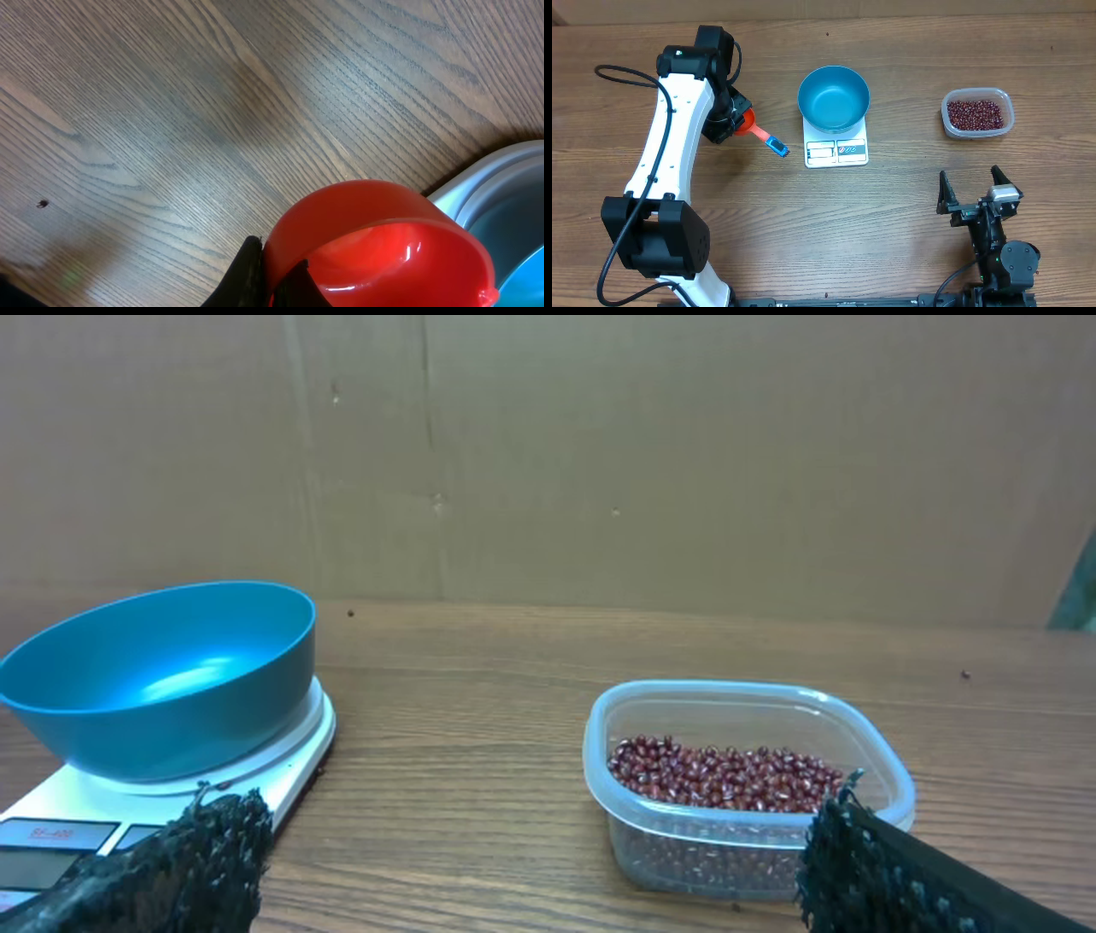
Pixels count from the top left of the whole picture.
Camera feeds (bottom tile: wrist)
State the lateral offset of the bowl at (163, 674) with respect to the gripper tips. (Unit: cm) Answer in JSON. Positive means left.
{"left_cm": 27.4}
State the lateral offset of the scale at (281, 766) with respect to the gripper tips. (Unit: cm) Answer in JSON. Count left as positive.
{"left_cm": 16.6}
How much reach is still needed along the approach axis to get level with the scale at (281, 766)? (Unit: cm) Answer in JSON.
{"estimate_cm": 20.7}
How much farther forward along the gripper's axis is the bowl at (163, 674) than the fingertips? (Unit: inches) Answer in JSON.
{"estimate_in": 10.7}
